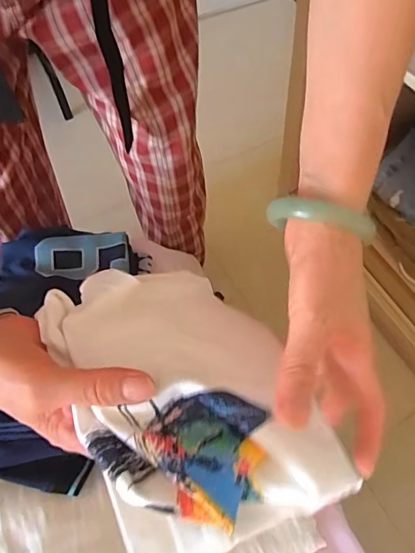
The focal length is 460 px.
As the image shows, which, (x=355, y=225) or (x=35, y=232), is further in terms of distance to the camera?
(x=35, y=232)

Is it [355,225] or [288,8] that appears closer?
[355,225]

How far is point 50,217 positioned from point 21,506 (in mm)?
484

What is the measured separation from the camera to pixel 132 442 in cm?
24.5

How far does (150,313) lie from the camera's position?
0.32 meters

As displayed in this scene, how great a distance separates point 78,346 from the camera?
29.0cm

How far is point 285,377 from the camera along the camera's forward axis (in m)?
0.24

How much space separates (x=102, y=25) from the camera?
0.46 m

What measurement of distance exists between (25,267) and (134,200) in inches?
11.65

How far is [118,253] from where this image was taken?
0.53 meters

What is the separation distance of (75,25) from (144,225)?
0.37 meters

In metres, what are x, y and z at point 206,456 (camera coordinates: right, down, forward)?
(-0.001, 0.094, 0.241)

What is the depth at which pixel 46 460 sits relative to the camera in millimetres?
415

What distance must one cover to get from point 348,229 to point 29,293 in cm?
37.6

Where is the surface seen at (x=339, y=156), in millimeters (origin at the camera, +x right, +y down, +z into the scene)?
(75, -69, 260)

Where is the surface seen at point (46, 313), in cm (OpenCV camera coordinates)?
(-10.3, 2.3, 30.1)

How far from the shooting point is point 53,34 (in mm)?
473

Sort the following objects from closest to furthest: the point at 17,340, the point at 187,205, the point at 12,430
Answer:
the point at 17,340 → the point at 12,430 → the point at 187,205

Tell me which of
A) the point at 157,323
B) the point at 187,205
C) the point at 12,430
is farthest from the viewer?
the point at 187,205

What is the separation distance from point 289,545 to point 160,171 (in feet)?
1.50

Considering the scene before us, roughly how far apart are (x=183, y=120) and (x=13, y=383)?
415 mm

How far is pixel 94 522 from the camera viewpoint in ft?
1.36

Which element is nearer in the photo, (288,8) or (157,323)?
(157,323)
